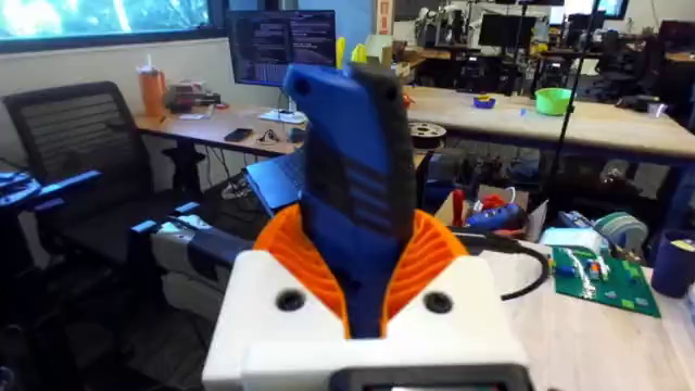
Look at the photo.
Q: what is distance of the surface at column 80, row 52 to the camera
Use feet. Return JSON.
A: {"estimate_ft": 7.1}
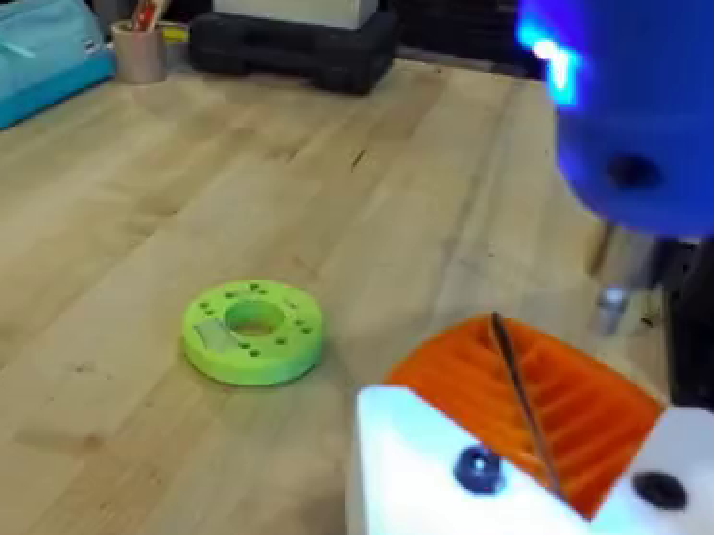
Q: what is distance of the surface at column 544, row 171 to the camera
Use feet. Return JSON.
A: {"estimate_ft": 2.3}
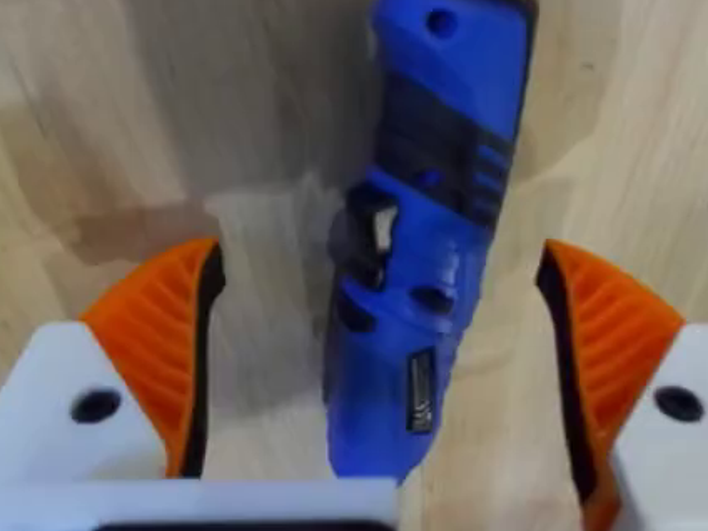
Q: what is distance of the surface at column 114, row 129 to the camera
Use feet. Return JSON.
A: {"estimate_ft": 0.6}
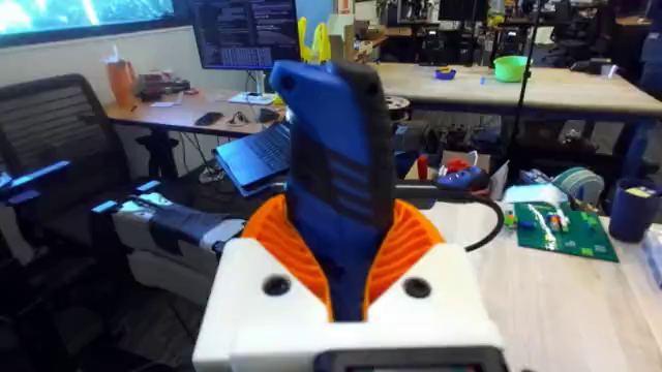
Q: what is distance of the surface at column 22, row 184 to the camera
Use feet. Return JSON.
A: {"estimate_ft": 3.4}
